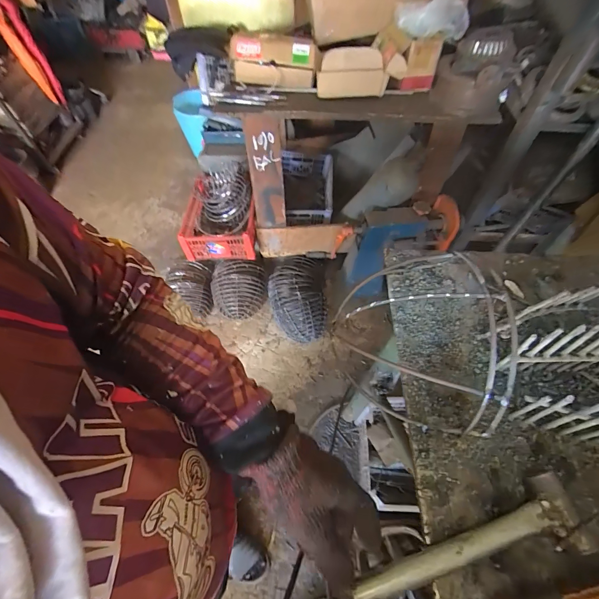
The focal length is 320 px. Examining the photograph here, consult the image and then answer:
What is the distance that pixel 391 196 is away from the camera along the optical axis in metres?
1.334

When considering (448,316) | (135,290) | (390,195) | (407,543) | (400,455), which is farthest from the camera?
(390,195)

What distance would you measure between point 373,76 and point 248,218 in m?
0.742

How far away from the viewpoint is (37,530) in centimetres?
14.0

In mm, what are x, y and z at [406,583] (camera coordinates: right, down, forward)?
(97, 259, 291)

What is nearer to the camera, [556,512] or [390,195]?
[556,512]

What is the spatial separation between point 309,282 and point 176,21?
60.47 inches

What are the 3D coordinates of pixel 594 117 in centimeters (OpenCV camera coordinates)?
(85.2, -52.4, 92.1)

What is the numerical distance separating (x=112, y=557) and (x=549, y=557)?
40.2 centimetres

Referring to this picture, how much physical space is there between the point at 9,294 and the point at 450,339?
45.7 centimetres

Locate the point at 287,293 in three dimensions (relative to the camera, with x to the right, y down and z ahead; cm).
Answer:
(-5.0, -2.7, 138.6)

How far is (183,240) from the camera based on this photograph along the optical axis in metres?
1.359

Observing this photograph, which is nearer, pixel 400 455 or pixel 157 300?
pixel 157 300

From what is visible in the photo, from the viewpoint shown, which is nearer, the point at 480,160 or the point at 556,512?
the point at 556,512

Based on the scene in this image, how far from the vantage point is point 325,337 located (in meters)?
1.440

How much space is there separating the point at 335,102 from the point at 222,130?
29.00 inches

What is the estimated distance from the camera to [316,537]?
0.887 ft

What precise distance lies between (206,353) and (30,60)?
2.369 m

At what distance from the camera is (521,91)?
0.975 m

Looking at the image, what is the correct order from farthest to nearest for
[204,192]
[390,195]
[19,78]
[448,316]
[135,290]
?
[19,78]
[204,192]
[390,195]
[448,316]
[135,290]

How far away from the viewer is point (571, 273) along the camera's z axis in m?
0.496

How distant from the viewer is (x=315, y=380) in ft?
4.371

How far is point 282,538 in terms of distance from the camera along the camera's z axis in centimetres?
103.0
